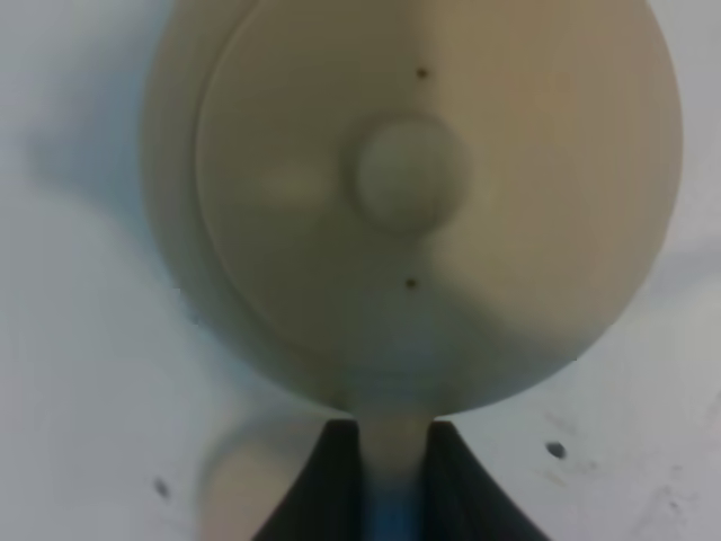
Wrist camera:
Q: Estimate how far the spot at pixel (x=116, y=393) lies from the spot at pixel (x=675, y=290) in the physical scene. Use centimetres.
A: 20.6 centimetres
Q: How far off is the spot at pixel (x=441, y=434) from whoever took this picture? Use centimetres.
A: 11.2 centimetres
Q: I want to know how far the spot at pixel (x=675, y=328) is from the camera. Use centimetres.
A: 21.4 centimetres
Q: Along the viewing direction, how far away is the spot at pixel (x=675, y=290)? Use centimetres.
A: 21.2 centimetres
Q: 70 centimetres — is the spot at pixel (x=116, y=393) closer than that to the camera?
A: yes
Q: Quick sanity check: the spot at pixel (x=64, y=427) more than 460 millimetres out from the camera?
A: no
